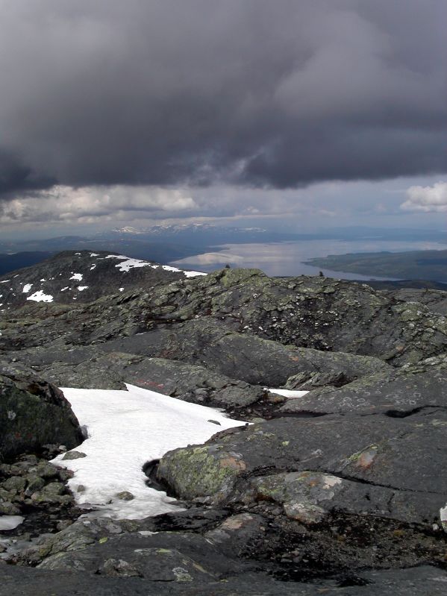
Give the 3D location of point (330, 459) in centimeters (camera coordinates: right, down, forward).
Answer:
(362, 542, 1370)

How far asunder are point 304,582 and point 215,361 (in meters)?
28.1

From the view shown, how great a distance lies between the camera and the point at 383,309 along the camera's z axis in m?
45.4

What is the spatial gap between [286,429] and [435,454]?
543 cm

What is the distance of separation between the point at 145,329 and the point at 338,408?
2655cm

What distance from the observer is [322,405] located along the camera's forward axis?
25484 millimetres

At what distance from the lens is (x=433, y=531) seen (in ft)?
33.1

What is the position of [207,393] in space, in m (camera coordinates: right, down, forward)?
(-1.14, 6.94, 29.61)

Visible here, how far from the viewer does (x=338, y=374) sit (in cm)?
3284

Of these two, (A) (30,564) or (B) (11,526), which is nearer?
(A) (30,564)

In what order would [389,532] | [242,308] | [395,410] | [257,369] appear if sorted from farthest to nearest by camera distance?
[242,308] > [257,369] > [395,410] > [389,532]

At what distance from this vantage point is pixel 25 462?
49.2 feet

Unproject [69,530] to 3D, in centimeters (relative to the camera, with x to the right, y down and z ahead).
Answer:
(-377, 570, 998)

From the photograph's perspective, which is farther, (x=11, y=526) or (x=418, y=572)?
(x=11, y=526)

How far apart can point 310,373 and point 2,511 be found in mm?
25373

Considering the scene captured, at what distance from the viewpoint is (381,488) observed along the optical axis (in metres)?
11.7

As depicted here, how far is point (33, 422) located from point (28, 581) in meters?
10.4

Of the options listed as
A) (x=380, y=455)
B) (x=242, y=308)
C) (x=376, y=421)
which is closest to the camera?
(x=380, y=455)

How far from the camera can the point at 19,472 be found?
563 inches

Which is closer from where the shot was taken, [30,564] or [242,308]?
[30,564]

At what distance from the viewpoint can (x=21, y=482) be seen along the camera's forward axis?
44.2 ft

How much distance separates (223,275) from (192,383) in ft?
91.9

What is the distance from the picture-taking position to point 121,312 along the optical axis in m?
52.9
